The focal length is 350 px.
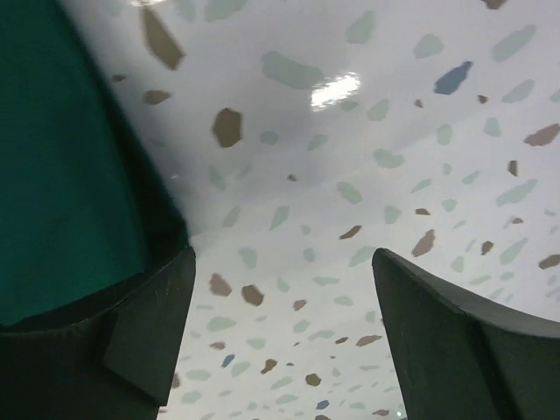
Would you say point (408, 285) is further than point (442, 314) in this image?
Yes

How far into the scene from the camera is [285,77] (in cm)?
15.0

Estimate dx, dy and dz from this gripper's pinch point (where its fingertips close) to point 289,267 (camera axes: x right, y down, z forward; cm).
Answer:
(0.3, 1.4, 6.4)

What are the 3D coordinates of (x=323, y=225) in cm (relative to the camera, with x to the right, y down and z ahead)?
(2.1, 0.6, 19.9)

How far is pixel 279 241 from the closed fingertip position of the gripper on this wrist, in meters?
0.051

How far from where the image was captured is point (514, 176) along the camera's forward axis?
0.203m

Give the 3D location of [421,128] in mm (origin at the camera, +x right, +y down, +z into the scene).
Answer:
(69, -45, 175)

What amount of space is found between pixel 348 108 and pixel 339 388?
25.0 centimetres

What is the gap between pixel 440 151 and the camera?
0.185 m

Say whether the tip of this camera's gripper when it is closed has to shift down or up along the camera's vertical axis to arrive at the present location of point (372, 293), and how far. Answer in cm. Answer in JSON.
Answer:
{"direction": "down", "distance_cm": 3.7}

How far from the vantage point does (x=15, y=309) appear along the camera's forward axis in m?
0.190

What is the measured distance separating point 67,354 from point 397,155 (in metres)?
0.165

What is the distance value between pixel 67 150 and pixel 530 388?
0.569 ft

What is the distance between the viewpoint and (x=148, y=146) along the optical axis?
6.19 inches

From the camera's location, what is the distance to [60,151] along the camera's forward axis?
148 millimetres

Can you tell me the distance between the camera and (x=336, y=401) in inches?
12.44

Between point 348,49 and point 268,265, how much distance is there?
12.5 cm

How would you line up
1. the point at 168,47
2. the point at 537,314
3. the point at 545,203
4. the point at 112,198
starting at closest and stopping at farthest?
1. the point at 168,47
2. the point at 112,198
3. the point at 545,203
4. the point at 537,314

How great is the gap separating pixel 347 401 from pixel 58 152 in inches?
12.11

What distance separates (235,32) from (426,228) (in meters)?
0.156

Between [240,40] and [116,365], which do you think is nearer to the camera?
[116,365]

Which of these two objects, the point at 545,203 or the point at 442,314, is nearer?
the point at 442,314

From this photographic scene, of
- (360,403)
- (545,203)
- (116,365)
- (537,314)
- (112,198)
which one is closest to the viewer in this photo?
(116,365)

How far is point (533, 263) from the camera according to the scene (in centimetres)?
25.4

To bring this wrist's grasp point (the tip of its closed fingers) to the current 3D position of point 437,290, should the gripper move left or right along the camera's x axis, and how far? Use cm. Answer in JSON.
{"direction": "right", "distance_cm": 4.3}

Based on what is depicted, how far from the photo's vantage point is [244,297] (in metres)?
0.221

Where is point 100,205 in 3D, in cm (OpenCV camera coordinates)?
(-8.8, -0.5, 16.1)
